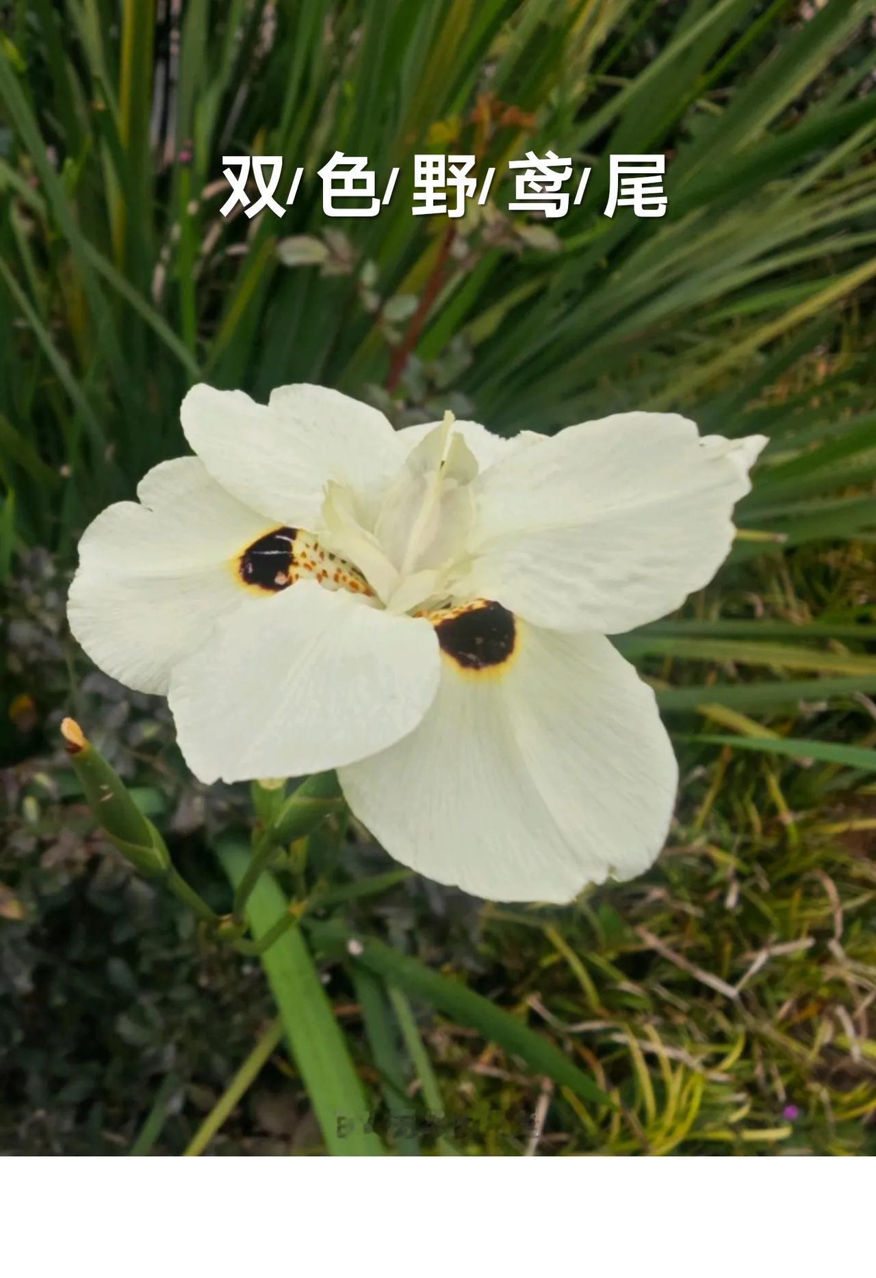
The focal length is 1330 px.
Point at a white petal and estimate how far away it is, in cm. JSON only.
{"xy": [525, 774], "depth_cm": 12.0}
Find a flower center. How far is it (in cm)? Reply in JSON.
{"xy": [409, 520], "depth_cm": 12.3}
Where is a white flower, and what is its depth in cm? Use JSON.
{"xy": [417, 621], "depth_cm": 11.9}
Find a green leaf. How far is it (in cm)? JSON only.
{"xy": [306, 1014], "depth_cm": 16.0}
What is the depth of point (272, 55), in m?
0.21
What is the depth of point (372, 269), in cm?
19.2
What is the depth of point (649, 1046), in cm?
20.5
